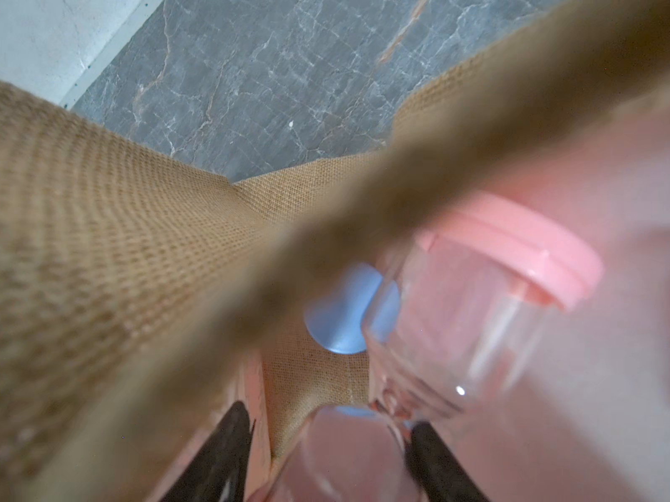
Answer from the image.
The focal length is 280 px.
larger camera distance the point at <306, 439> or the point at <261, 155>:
The point at <261, 155>
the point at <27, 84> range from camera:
27.2 cm
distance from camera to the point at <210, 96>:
25.2 cm
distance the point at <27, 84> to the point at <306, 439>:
41.3 cm
